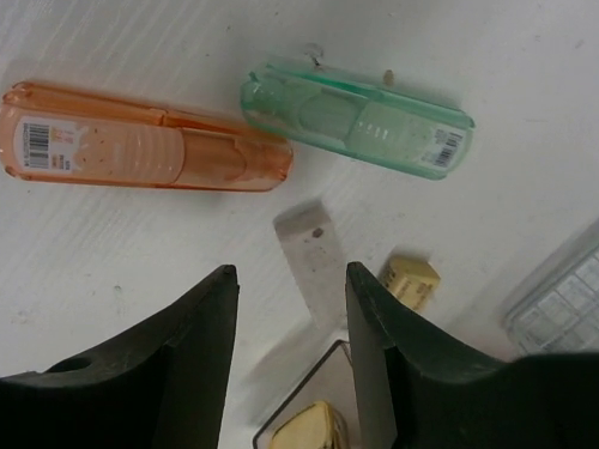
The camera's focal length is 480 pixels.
Prompt: Is the point at <195, 243> less than 40 cm away from where the picture was taken? Return a boolean.
Response: True

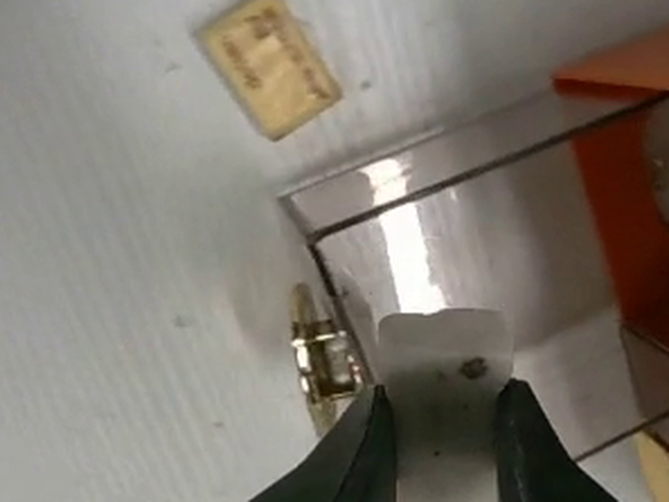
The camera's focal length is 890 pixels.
Prompt: Is the point at <537, 46> less than 40 cm away from where the picture was taken? Return a boolean.
Response: True

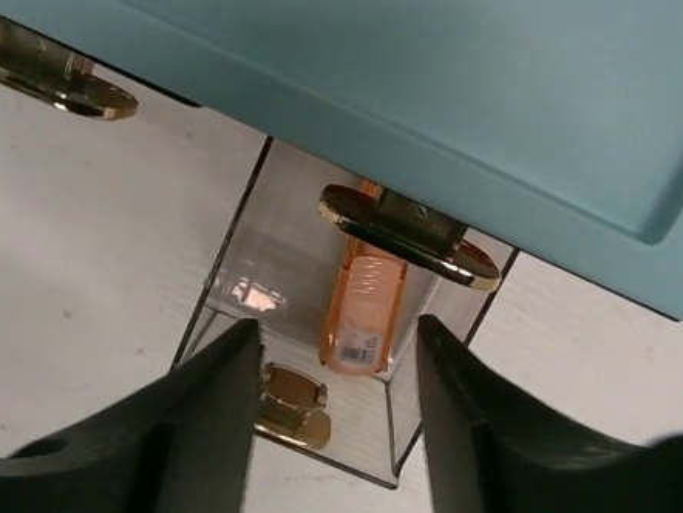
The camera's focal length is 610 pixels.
Prompt: Is the point at <615, 85> less than 12 cm away from where the picture was taken? Return a boolean.
Response: True

